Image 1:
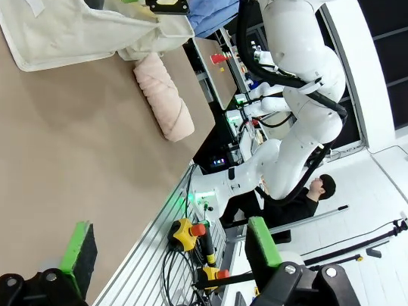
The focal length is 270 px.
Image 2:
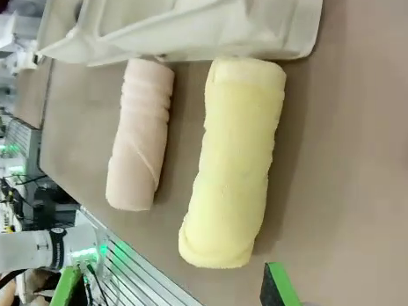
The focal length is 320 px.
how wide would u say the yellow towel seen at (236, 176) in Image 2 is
roughly 7.0 centimeters

